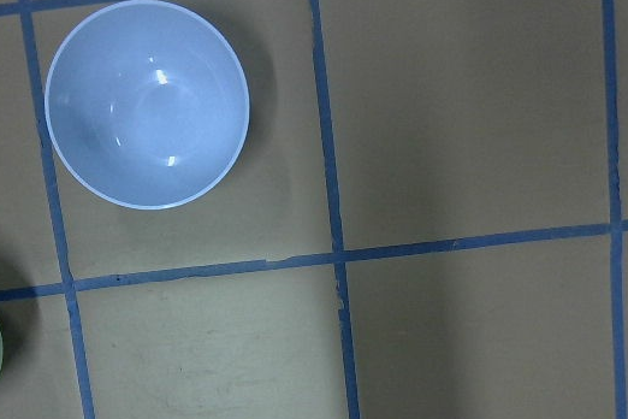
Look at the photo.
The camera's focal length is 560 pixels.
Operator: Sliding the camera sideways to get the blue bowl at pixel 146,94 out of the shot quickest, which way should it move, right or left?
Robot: right
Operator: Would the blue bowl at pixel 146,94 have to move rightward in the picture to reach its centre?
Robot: yes
